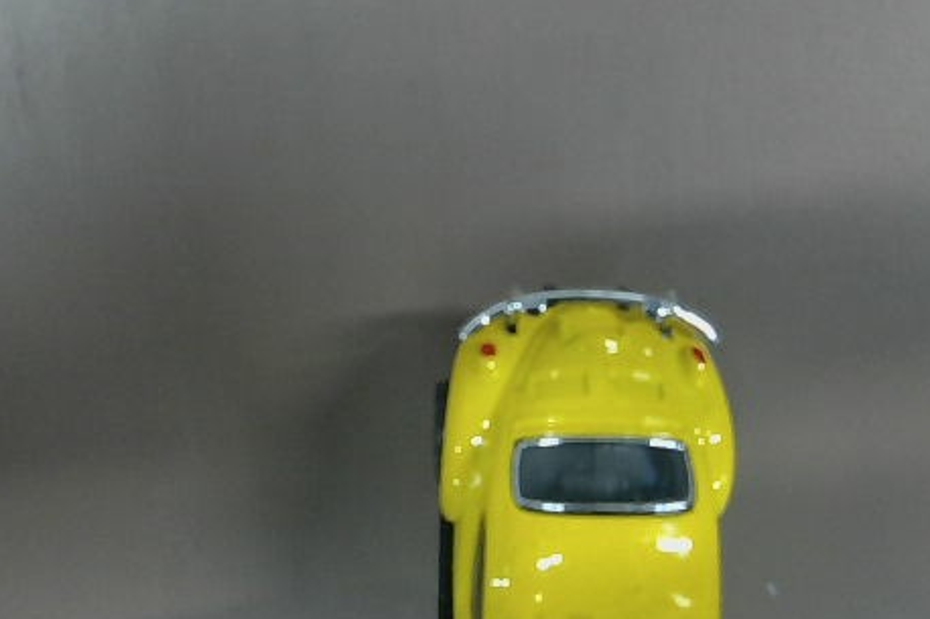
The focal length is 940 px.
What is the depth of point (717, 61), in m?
0.170
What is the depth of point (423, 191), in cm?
17.2
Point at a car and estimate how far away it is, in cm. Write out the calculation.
Pixel: (591, 532)
Edge pixels: (451, 564), (719, 564)
Size in the image = 719 - 451 = 268 px
Physical size ≈ 3.9 cm
Distance = focal length * physical size / size in the image = 940 * 3.9 / 268 = 13.7 cm
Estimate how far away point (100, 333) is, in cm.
17.5
